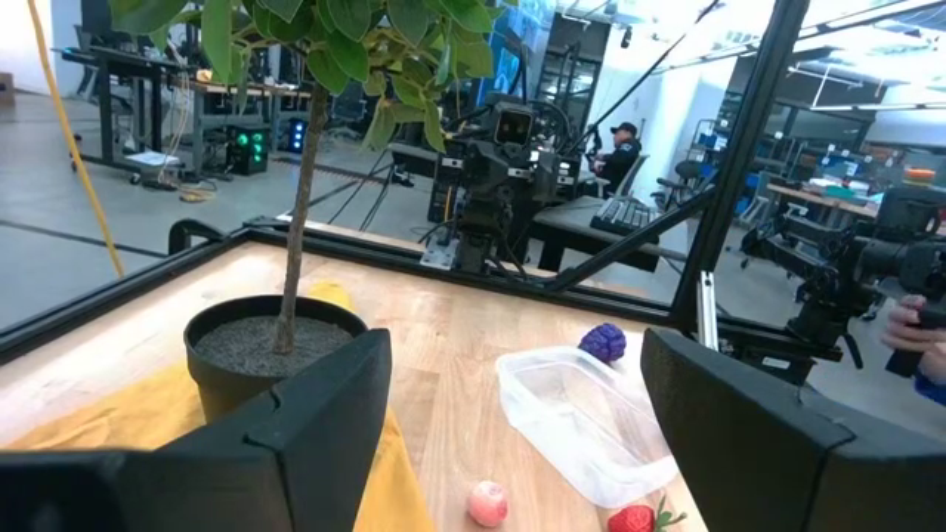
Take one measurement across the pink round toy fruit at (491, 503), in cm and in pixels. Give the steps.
True span ≈ 2.8 cm
Edge pixels: (467, 503), (507, 503)
Span in pixels = 507 - 467 = 40 px
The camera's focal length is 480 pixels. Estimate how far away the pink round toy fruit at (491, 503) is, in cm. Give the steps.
Depth = focal length × true span / span in pixels = 480 × 2.8 / 40 = 33.6 cm
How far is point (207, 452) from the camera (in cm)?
5.7
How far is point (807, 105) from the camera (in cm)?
421.8
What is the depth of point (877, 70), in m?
4.00
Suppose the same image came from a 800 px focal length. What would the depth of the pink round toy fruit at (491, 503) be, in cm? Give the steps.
Depth = focal length × true span / span in pixels = 800 × 2.8 / 40 = 56.0 cm
